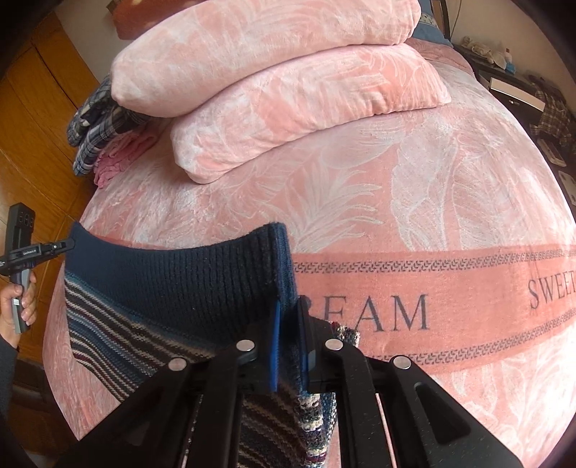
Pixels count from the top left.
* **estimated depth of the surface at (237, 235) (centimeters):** 32.9
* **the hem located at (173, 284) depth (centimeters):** 17.7
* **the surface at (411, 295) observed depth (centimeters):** 21.8
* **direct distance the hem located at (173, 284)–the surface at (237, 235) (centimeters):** 16.2
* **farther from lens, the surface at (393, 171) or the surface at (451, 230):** surface at (393, 171)
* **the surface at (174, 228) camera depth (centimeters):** 38.1
